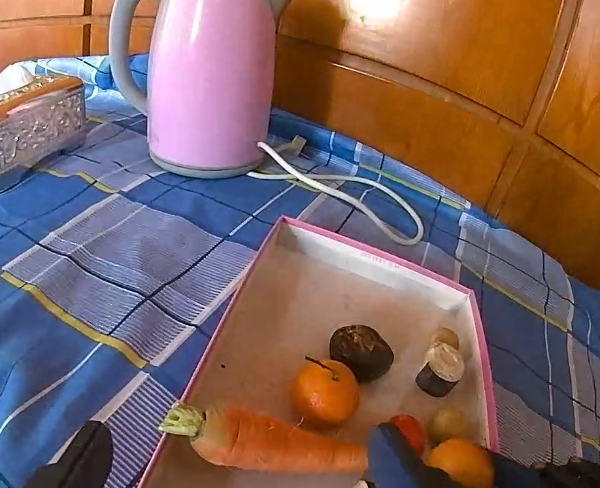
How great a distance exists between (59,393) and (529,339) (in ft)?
1.402

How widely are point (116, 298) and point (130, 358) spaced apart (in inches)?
2.33

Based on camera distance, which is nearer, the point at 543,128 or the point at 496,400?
the point at 496,400

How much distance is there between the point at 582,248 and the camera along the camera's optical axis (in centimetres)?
50.8

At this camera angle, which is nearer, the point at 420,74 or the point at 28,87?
the point at 28,87

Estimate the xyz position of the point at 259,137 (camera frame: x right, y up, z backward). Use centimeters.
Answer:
(-4.5, 12.7, -46.2)

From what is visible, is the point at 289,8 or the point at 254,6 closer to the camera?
the point at 254,6

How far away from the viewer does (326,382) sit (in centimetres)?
21.0

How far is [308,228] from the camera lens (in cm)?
35.1

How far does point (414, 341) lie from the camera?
30.6 centimetres

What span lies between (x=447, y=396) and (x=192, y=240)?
0.246 metres

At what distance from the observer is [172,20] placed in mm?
361

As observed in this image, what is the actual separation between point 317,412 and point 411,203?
37.7 centimetres

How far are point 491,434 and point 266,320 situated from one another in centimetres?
17.6

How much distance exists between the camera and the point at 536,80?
0.443 m

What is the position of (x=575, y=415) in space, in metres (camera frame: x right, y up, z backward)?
(0.282, -0.148, -0.303)

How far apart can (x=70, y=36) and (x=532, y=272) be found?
2.941 ft

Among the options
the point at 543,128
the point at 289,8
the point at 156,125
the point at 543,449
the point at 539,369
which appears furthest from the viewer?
the point at 289,8

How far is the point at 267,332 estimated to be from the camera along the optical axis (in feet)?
0.895

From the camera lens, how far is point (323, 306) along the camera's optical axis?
1.020 feet

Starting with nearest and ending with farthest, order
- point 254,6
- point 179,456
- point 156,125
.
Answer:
point 179,456 < point 254,6 < point 156,125

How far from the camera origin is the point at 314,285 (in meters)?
0.328

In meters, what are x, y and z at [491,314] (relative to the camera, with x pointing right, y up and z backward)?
(0.204, -0.065, -0.385)
